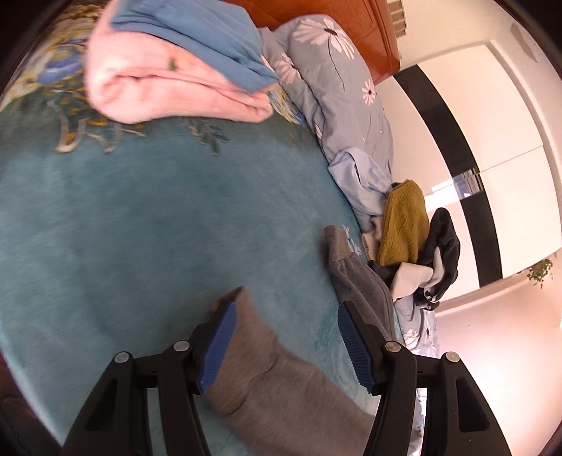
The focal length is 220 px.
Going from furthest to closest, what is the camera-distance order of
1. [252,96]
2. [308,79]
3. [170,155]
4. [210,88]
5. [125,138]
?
[308,79] → [252,96] → [210,88] → [170,155] → [125,138]

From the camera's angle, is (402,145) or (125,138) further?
(402,145)

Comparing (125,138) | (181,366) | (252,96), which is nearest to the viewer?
(181,366)

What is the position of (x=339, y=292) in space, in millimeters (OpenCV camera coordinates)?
(87, 72, 329)

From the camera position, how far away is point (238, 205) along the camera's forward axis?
22.4 cm

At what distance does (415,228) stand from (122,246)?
1.959ft

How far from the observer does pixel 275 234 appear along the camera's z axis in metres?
0.258

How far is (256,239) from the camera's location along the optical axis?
22.9cm

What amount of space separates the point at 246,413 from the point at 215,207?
18.7 centimetres

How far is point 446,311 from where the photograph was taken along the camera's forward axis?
9.032ft

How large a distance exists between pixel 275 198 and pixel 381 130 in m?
1.041

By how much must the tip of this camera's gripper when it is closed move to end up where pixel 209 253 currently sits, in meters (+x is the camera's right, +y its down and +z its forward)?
(-0.064, -0.029, 0.046)

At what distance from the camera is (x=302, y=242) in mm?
302

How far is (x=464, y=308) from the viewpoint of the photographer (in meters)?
2.518

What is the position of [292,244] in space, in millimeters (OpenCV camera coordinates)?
(10, -3, 279)

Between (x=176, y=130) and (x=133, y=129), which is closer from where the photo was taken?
(x=133, y=129)

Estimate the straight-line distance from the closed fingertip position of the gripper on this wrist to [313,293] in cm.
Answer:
15.8

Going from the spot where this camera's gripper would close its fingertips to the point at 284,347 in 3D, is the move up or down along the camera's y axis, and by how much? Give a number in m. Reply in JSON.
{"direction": "down", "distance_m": 0.069}

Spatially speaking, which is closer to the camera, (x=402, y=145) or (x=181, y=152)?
(x=181, y=152)

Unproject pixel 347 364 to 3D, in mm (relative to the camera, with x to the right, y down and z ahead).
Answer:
(96, 180, 282)

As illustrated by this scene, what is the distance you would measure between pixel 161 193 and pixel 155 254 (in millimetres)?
53

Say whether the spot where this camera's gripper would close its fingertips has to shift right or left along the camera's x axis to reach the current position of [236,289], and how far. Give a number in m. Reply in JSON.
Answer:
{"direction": "left", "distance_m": 0.042}

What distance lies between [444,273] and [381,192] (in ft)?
1.017

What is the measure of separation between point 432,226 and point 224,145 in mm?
564

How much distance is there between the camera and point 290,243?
10.88 inches

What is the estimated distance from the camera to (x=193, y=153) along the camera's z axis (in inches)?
7.65

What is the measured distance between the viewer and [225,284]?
0.179m
